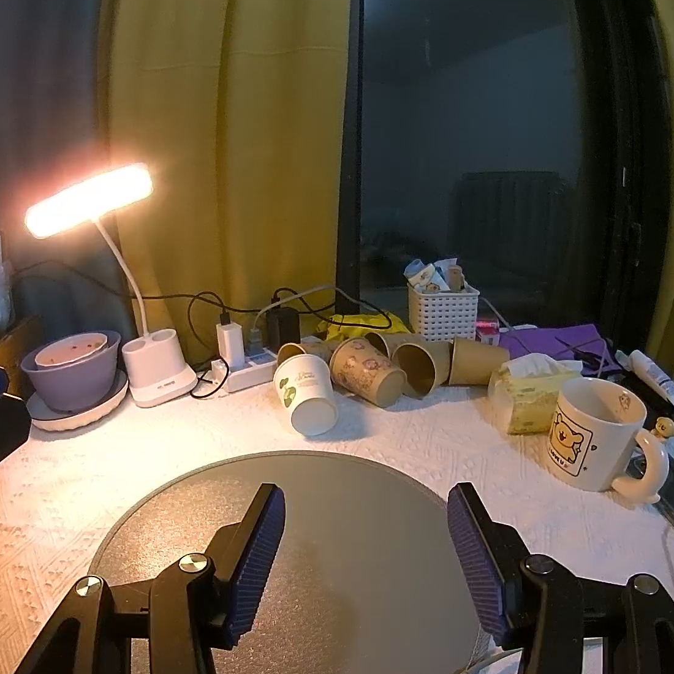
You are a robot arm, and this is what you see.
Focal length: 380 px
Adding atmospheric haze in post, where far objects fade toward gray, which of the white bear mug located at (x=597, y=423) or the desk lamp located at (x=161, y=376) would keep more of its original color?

the white bear mug

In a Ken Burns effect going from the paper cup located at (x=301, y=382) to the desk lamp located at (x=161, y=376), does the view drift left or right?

left

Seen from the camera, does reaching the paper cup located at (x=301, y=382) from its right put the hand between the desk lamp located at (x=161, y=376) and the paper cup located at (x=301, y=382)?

no

